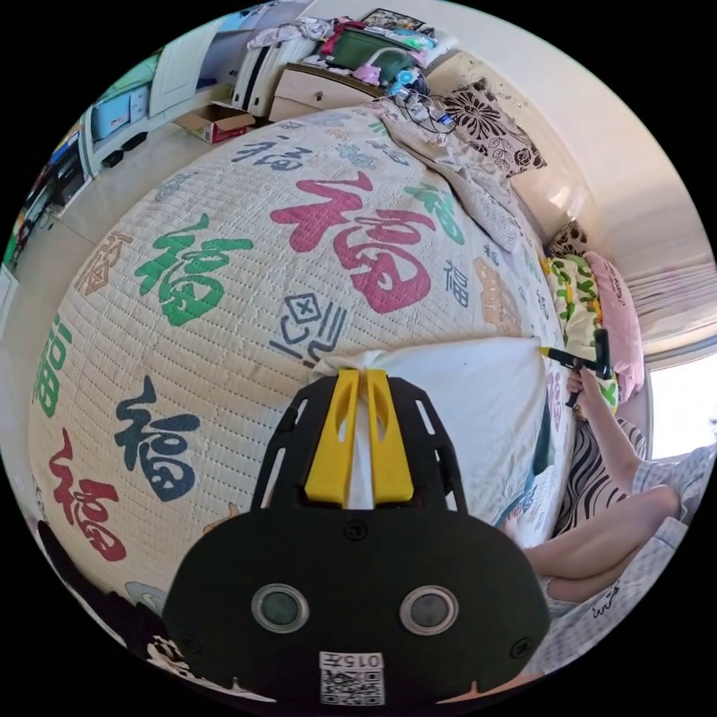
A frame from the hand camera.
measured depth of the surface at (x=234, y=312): 136 mm.
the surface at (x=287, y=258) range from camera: 163 mm.
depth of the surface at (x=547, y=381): 405 mm.
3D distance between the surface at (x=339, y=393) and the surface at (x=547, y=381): 573 mm.
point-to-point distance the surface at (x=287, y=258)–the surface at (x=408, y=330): 134 mm.
